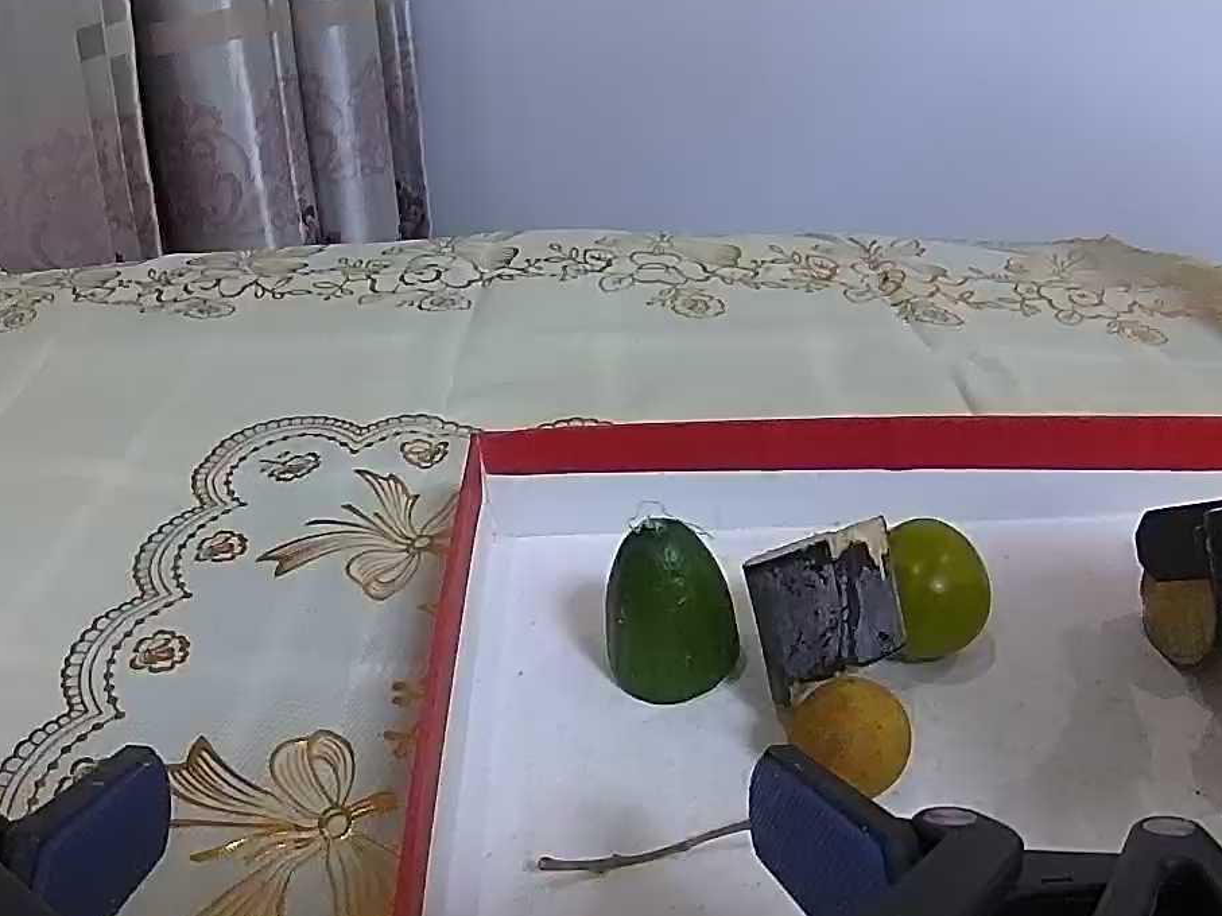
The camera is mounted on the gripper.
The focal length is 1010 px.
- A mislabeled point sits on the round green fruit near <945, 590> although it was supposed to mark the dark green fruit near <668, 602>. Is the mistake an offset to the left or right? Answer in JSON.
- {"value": "right"}
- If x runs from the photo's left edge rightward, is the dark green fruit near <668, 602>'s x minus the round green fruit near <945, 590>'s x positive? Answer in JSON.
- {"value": "no"}
